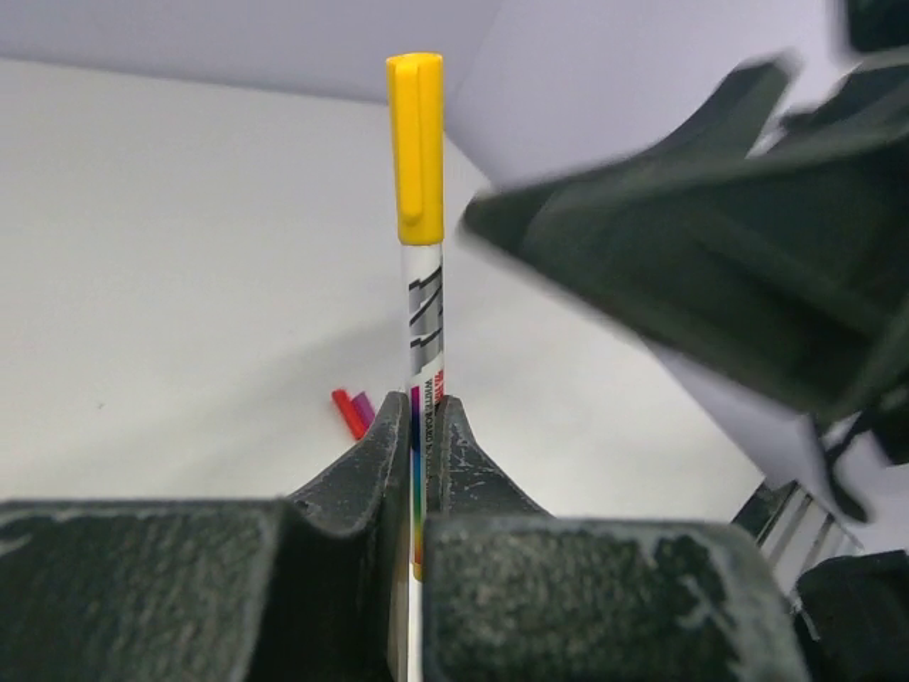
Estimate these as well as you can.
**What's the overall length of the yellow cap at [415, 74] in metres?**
0.040

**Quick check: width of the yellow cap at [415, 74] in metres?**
0.011

